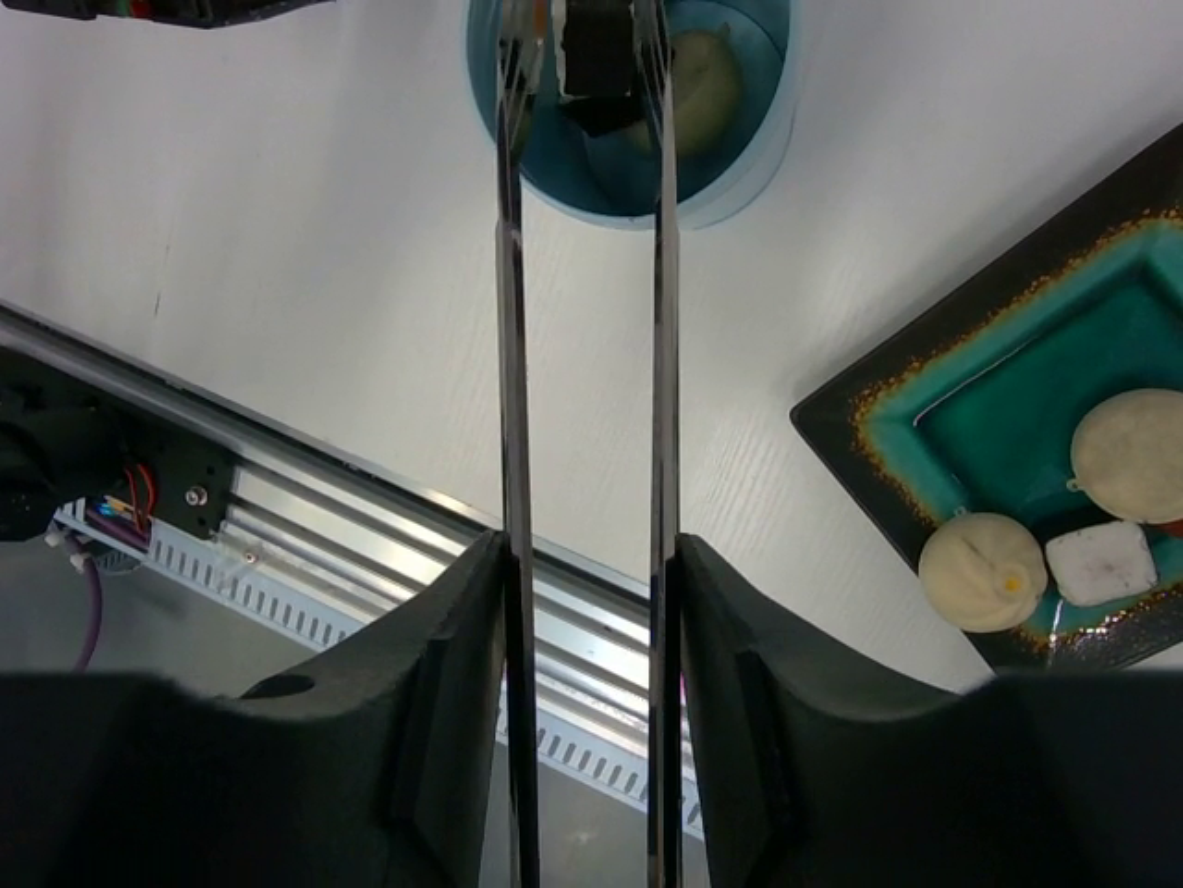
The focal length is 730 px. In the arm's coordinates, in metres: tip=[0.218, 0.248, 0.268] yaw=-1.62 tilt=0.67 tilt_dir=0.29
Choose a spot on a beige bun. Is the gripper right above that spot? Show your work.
Beige bun: pixel (707, 89)
Going straight down, the gripper lands at: (718, 375)
Error right in the picture: about -0.003 m
Error up in the picture: about 0.131 m
Picture right, in the arm's axes = (cos(yaw), sin(yaw)) = (cos(-1.62), sin(-1.62)) = (-0.049, -0.999)
Picture up, in the arm's axes = (-sin(yaw), cos(yaw)) = (0.999, -0.049)
Move = error right * picture right + error up * picture up = -0.003 * (-0.049, -0.999) + 0.131 * (0.999, -0.049) = (0.131, -0.003) m
New position = tip + move = (0.218, 0.248) + (0.131, -0.003) = (0.349, 0.245) m
Distance to move = sqrt(0.131^2 + (-0.003)^2) = 0.131 m
Lined up (within 0.02 m)? 0.131 >= 0.02, so no
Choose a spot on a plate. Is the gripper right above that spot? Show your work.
Plate: pixel (869, 396)
Going straight down, the gripper lands at: (718, 375)
Error right in the picture: about 0.076 m
Error up in the picture: about -0.006 m
Picture right, in the arm's axes = (cos(yaw), sin(yaw)) = (cos(-1.62), sin(-1.62)) = (-0.049, -0.999)
Picture up, in the arm's axes = (-sin(yaw), cos(yaw)) = (0.999, -0.049)
Move = error right * picture right + error up * picture up = 0.076 * (-0.049, -0.999) + (-0.006) * (0.999, -0.049) = (-0.010, -0.076) m
New position = tip + move = (0.218, 0.248) + (-0.010, -0.076) = (0.208, 0.172) m
Distance to move = sqrt((-0.010)^2 + (-0.076)^2) = 0.077 m
Lined up (within 0.02 m)? 0.077 >= 0.02, so no
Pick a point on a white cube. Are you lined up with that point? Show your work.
White cube: pixel (1104, 557)
Going straight down, the gripper lands at: (718, 375)
Error right in the picture: about 0.187 m
Error up in the picture: about -0.076 m
Picture right, in the arm's axes = (cos(yaw), sin(yaw)) = (cos(-1.62), sin(-1.62)) = (-0.049, -0.999)
Picture up, in the arm's axes = (-sin(yaw), cos(yaw)) = (0.999, -0.049)
Move = error right * picture right + error up * picture up = 0.187 * (-0.049, -0.999) + (-0.076) * (0.999, -0.049) = (-0.085, -0.183) m
New position = tip + move = (0.218, 0.248) + (-0.085, -0.183) = (0.133, 0.065) m
Distance to move = sqrt((-0.085)^2 + (-0.183)^2) = 0.202 m
Lined up (within 0.02 m)? 0.202 >= 0.02, so no
